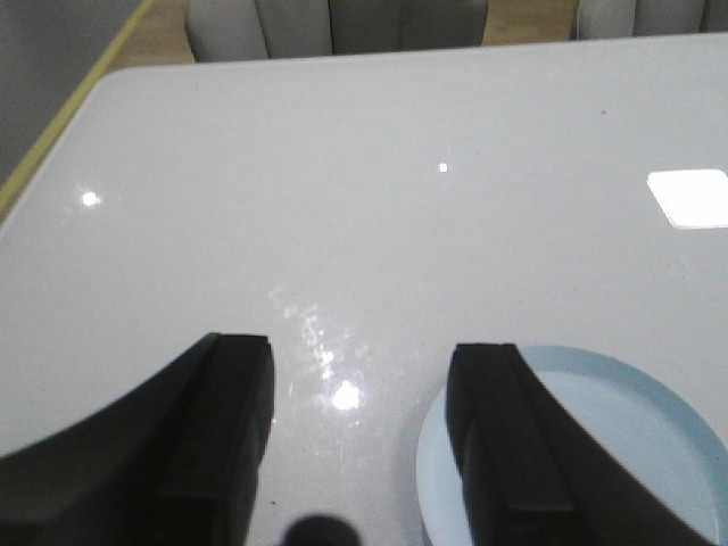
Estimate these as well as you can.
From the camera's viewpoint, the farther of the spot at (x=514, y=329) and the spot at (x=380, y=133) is the spot at (x=380, y=133).
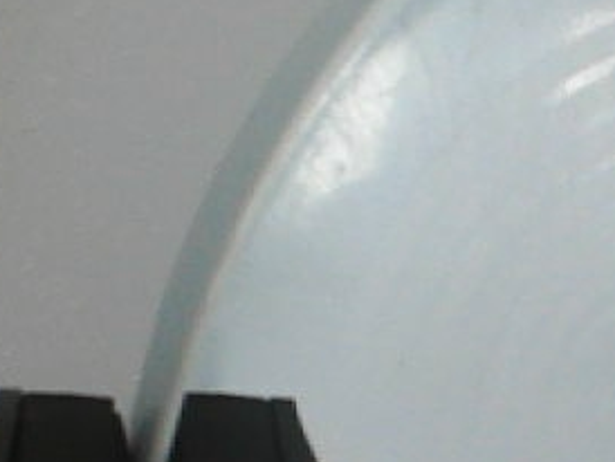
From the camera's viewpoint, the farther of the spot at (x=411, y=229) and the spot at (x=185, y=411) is the spot at (x=411, y=229).
